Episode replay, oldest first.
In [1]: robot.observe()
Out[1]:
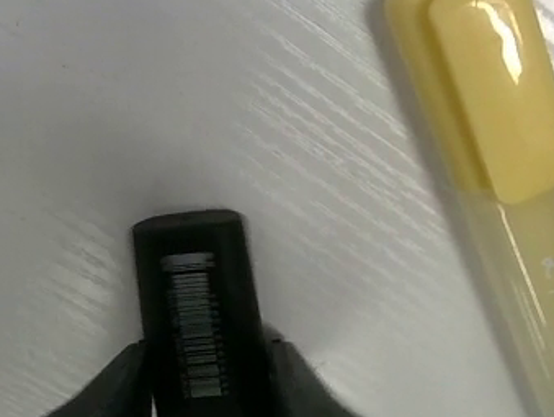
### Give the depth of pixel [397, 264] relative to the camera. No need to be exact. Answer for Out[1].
~0.14m

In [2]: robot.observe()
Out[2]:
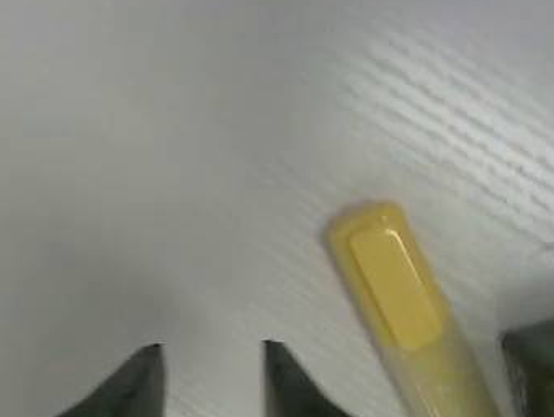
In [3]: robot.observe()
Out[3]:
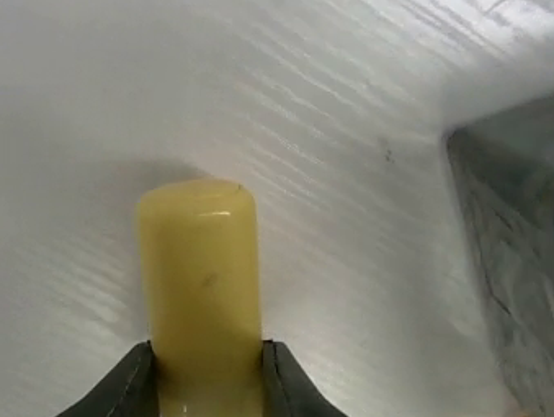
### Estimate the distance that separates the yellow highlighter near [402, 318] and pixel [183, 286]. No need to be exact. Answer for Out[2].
~0.07m

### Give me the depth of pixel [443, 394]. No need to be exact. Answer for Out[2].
~0.20m

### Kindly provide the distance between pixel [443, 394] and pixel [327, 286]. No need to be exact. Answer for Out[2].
~0.05m

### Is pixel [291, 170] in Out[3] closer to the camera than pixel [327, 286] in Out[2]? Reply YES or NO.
YES

